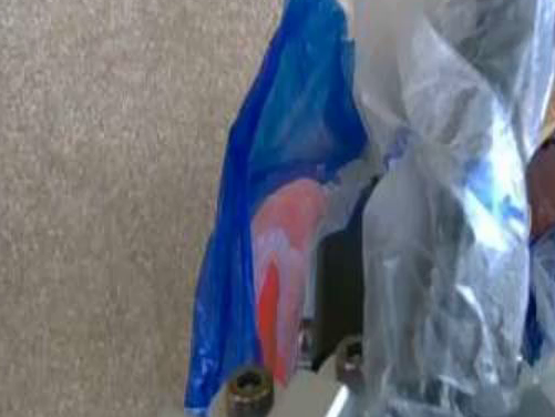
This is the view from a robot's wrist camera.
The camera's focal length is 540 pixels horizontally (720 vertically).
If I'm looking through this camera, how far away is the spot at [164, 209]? ~367 mm
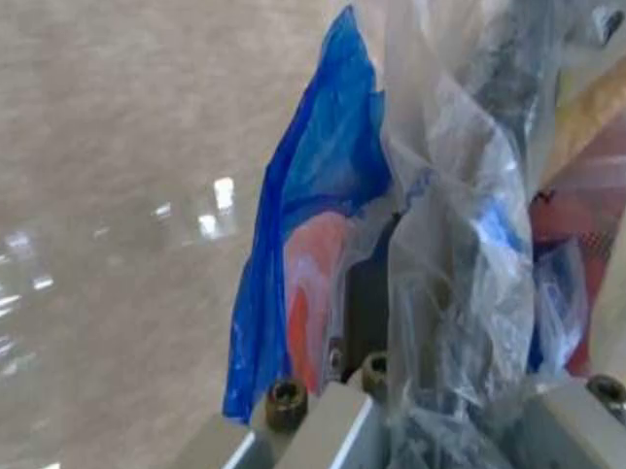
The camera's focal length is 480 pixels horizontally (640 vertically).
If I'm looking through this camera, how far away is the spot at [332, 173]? ~152 mm
